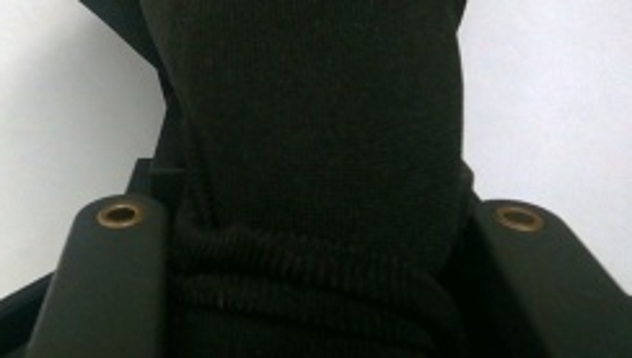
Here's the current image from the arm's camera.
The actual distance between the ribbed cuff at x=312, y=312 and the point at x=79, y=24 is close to 6 in.
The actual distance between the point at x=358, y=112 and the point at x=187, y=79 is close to 1 in.
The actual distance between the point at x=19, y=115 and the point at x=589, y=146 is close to 7 in.
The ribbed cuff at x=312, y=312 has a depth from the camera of 3 in.
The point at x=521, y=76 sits 8 in from the camera.
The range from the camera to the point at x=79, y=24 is 7 in.
